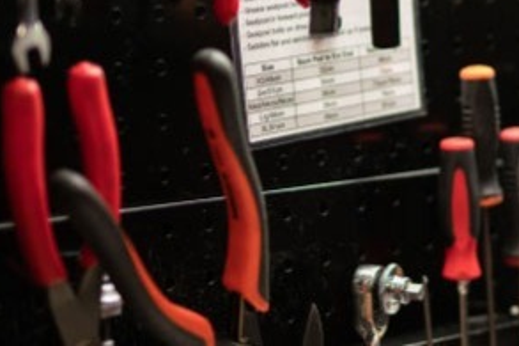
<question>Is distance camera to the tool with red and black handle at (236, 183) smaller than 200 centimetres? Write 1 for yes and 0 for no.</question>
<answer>1</answer>
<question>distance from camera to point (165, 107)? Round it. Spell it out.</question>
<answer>One hundred two centimetres</answer>
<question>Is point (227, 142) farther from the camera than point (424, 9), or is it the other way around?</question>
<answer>Point (424, 9)</answer>
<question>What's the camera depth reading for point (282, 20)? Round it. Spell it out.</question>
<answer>One hundred six centimetres</answer>
